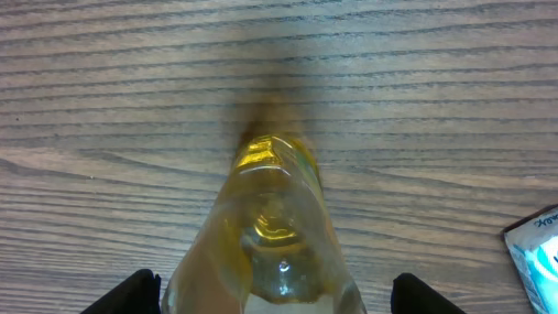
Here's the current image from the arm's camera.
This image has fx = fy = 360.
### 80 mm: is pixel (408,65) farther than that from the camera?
yes

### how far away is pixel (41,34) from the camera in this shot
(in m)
0.177

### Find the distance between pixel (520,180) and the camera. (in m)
0.190

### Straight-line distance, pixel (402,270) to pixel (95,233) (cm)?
17.6

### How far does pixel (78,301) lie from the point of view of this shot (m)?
0.210

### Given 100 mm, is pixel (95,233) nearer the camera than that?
no

